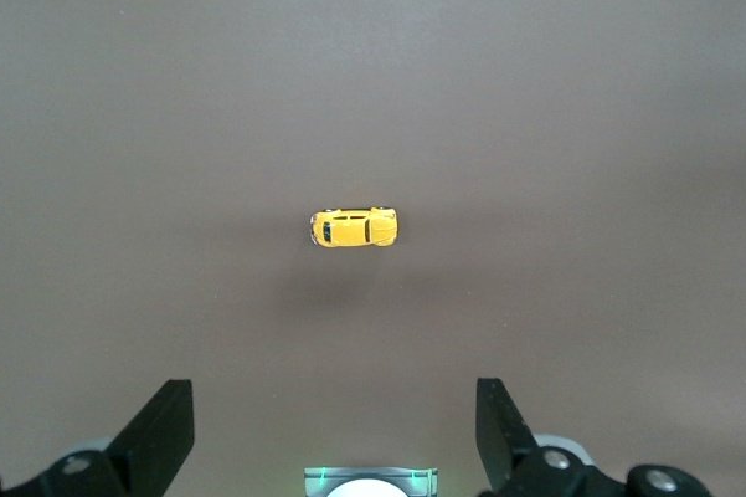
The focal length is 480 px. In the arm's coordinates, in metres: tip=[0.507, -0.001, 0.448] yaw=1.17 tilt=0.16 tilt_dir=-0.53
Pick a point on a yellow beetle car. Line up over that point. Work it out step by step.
Yellow beetle car: pixel (333, 226)
Where the gripper would land: (365, 165)
Gap right in the picture ≈ -0.040 m
Gap up in the picture ≈ -0.069 m
Picture right, in the arm's axes = (cos(yaw), sin(yaw)) = (cos(1.17), sin(1.17)) = (0.390, 0.921)
Picture up, in the arm's axes = (-sin(yaw), cos(yaw)) = (-0.921, 0.390)
Move = gap right × picture right + gap up × picture up = -0.040 × (0.390, 0.921) + (-0.069) × (-0.921, 0.390) = (0.048, -0.064) m
Target = tip + move = (0.507, -0.001) + (0.048, -0.064) = (0.555, -0.065) m
Length of the move = √(0.048² + (-0.064)²) = 0.080 m
Lined up already (within 0.02 m)? 0.080 ≥ 0.02, so no
